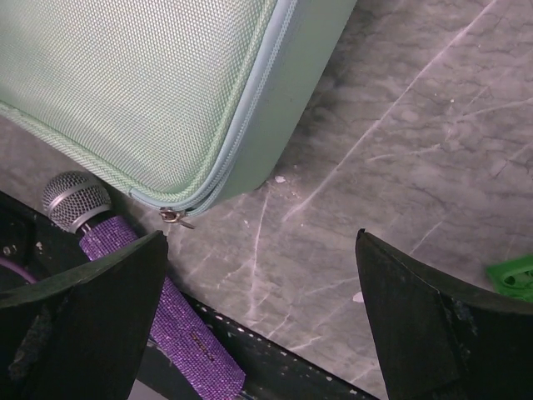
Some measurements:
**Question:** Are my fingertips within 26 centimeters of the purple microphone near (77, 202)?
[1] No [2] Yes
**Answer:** 2

